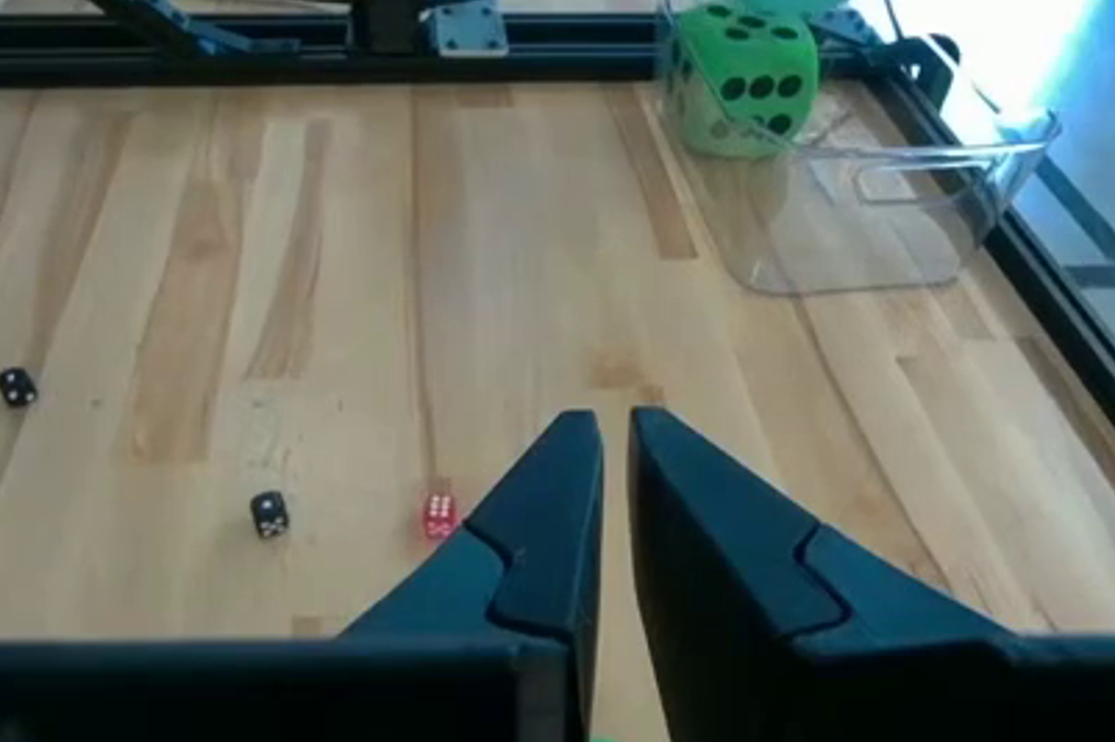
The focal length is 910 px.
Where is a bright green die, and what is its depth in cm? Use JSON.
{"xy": [743, 48], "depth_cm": 54.9}
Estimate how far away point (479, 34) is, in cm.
66.8
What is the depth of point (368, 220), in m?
0.542
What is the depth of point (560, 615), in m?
0.061
